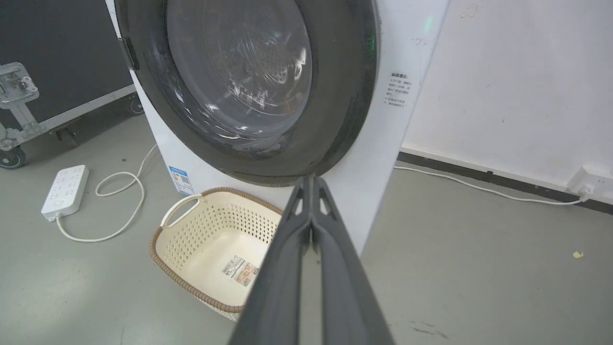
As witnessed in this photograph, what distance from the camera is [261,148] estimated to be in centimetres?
46.7

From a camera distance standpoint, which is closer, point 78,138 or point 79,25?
point 79,25

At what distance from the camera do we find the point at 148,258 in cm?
62.5

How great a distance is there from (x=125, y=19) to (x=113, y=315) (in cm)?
62.5

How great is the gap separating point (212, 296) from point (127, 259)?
27.9 centimetres

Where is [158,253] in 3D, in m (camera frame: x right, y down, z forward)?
(-0.304, 0.174, 0.485)

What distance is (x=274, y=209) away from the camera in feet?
1.921

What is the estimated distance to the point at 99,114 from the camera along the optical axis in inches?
49.45

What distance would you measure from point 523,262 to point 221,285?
0.838m

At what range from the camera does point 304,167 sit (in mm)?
429

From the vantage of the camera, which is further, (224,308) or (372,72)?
(224,308)

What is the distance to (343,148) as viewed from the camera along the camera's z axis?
36.7 cm

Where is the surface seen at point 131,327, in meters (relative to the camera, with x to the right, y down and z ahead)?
(-0.381, 0.347, 0.498)

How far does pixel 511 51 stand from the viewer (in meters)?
0.652

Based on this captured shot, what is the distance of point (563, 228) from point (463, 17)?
2.495 feet

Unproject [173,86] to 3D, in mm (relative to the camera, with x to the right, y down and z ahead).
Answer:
(-272, -175, 483)

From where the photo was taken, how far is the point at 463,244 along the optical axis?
2.270 ft

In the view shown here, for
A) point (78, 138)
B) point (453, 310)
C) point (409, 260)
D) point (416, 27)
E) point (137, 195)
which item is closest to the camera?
point (416, 27)

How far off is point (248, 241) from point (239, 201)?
13.1cm

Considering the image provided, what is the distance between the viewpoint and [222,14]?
0.405 metres

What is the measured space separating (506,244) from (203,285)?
2.875 feet

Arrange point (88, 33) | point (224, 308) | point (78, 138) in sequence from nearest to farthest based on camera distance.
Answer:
point (224, 308) < point (88, 33) < point (78, 138)

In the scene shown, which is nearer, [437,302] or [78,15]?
[437,302]
